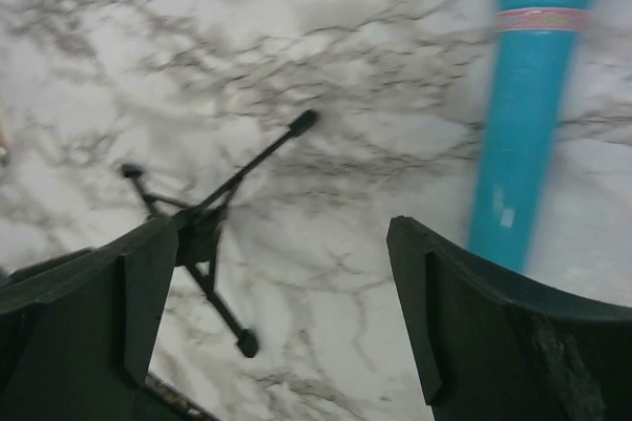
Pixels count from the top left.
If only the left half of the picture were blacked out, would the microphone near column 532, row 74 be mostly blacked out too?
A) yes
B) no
B)
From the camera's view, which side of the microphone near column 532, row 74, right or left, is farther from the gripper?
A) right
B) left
A)
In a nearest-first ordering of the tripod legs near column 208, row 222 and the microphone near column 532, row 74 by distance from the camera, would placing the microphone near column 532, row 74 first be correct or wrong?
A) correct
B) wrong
A)
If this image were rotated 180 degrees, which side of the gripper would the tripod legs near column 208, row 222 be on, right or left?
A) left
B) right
B)
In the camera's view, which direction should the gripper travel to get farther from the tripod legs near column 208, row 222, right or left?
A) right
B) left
A)
